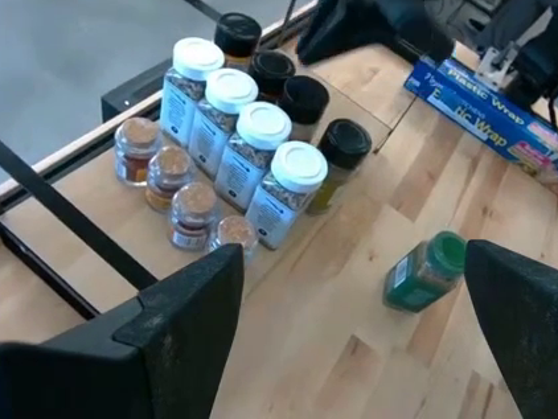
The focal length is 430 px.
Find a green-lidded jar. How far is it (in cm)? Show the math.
Pixel: (427, 274)
Endpoints: (408, 253), (444, 294)
Size in the image = √((444 − 408)² + (294 − 253)²) = 55 px
Physical size ≈ 5.3 cm
Depth = focal length × physical size ÷ size in the image = 430 × 5.3 ÷ 55 = 41.4 cm
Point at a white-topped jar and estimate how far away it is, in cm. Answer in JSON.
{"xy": [197, 56], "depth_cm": 38.0}
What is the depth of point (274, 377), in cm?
39.3
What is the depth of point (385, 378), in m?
0.426
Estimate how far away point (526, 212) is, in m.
0.651
